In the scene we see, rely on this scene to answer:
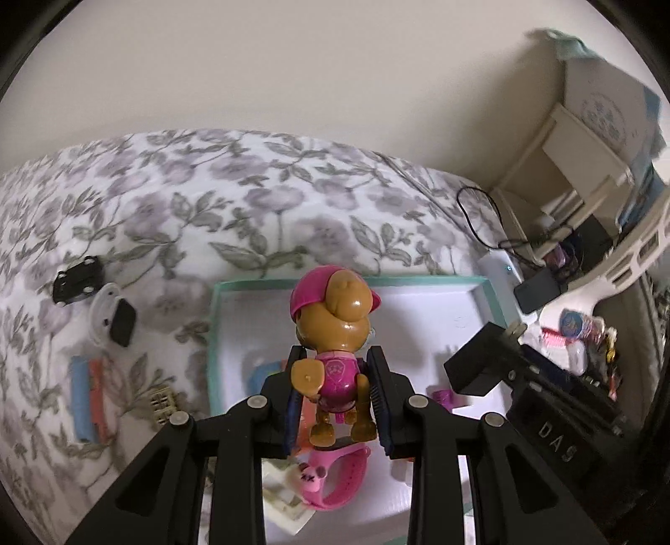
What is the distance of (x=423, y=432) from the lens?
0.06 metres

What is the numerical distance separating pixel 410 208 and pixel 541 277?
0.20 meters

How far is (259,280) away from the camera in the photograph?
0.19m

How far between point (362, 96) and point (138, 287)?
392mm

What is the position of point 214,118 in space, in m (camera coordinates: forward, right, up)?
(0.308, -0.188, 0.268)

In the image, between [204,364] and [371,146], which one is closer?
[204,364]

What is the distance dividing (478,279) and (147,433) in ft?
1.17

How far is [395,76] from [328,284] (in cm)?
38.6

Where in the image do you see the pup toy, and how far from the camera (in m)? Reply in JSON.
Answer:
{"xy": [332, 330], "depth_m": 0.096}

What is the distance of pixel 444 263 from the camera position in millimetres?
295

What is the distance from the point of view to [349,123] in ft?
1.17

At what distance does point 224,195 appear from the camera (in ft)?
0.85

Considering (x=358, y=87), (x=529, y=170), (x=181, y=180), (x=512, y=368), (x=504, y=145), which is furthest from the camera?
(x=529, y=170)

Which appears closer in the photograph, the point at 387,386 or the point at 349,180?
the point at 387,386

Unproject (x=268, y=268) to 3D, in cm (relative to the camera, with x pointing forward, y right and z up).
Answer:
(22.6, -5.9, 1.8)

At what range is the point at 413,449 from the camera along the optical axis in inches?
2.52

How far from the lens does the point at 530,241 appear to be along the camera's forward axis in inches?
15.78

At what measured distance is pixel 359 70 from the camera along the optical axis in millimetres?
278
